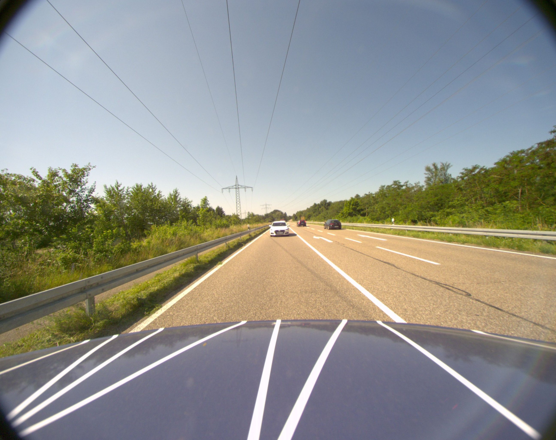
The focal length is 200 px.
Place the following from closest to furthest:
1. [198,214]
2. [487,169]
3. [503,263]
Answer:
[503,263]
[487,169]
[198,214]

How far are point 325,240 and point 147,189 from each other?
84.8 feet

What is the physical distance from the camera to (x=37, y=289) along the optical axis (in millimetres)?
5158

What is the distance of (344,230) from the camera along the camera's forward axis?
80.1 ft

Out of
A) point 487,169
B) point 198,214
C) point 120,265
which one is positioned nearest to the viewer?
point 120,265

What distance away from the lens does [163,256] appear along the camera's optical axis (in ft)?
34.0

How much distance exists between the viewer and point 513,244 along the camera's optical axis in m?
7.99

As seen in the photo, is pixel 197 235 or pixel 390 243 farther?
pixel 197 235

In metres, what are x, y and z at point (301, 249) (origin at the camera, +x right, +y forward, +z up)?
(1.25, 10.70, -1.49)

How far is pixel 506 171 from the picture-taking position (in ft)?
53.4

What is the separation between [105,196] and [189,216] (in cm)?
957

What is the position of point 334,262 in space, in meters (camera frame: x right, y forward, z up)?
(2.11, 7.37, -1.51)

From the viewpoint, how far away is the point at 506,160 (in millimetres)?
17140

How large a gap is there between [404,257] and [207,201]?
23.1 metres

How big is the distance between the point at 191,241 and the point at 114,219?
50.9ft

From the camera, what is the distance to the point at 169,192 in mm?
29418

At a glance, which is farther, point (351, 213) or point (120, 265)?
point (351, 213)

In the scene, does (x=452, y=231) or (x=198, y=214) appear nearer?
(x=452, y=231)

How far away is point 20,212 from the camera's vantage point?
8011 mm

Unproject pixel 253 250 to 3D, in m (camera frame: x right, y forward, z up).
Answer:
(-1.44, 11.16, -1.61)

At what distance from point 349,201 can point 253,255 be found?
133 ft

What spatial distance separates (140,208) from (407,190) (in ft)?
127

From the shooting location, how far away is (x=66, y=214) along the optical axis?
363 inches
